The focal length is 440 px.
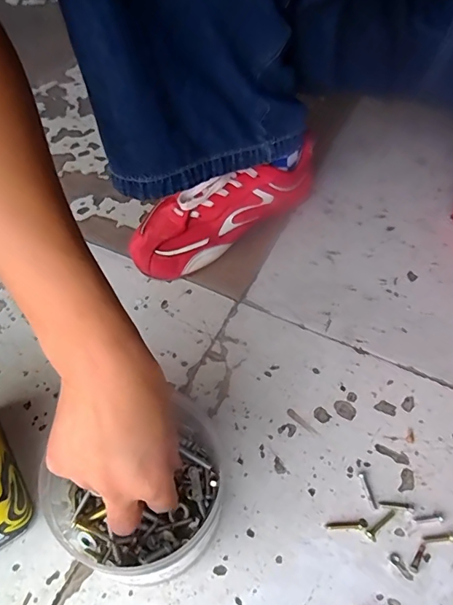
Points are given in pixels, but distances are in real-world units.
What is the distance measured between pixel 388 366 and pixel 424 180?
28.8 centimetres

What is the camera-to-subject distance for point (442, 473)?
0.358m

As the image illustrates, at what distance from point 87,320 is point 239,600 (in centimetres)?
21.8

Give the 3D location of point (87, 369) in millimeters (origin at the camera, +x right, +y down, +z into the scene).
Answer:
(-79, 38, 242)

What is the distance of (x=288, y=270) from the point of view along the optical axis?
48.2 cm

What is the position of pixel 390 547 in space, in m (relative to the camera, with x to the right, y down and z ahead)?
(0.115, 0.175, 0.324)

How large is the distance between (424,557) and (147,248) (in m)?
0.349

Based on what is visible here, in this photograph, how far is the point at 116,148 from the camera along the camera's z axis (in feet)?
1.068

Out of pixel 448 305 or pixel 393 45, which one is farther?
pixel 448 305

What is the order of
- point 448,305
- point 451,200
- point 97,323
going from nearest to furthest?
point 97,323 < point 448,305 < point 451,200

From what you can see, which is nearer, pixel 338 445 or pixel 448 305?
pixel 338 445

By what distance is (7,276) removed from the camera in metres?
0.234

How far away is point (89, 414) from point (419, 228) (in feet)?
1.432

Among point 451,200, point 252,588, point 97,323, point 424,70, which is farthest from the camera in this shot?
point 451,200

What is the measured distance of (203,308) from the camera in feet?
1.462

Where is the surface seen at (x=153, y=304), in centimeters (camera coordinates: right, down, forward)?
(-7.8, 0.2, 45.4)

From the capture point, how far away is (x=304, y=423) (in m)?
0.378

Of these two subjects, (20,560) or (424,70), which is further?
(424,70)

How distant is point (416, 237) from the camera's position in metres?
0.522

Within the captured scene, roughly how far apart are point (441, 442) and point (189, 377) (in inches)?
8.43

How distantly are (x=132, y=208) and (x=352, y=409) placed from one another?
33.8 centimetres

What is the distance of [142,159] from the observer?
0.327 meters

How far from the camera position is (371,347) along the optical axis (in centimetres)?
42.9
